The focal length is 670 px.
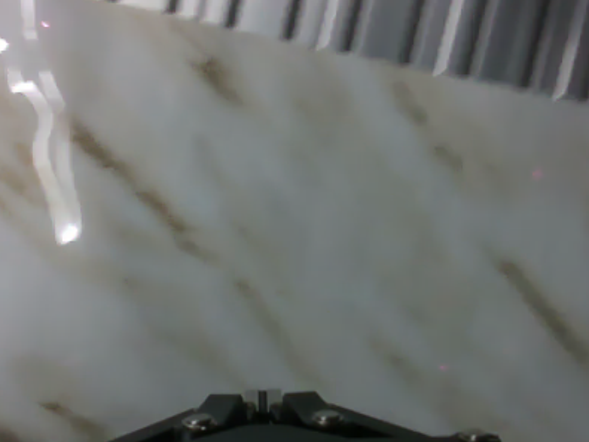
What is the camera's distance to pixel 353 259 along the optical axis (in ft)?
1.500

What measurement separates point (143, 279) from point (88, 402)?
9.4 cm

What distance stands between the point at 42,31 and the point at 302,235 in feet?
0.732

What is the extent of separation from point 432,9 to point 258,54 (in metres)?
0.120

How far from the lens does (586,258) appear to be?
1.501 ft

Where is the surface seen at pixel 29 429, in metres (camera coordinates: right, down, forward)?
(-0.183, 0.144, 0.462)

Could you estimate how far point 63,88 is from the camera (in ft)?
1.480

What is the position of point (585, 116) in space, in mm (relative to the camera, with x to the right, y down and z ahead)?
(193, -69, 453)

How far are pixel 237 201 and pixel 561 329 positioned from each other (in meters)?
0.235

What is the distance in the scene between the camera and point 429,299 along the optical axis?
0.458 metres

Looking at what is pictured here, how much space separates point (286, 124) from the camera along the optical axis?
0.453 metres

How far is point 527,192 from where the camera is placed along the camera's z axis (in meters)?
0.455

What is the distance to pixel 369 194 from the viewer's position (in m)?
0.455

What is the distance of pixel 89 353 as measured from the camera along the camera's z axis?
1.508ft

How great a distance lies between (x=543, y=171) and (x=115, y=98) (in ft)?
0.957

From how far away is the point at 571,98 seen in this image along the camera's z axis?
45.5 cm

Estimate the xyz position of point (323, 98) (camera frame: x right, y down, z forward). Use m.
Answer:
(0.019, -0.082, 0.452)

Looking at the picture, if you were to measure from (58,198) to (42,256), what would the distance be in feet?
0.136
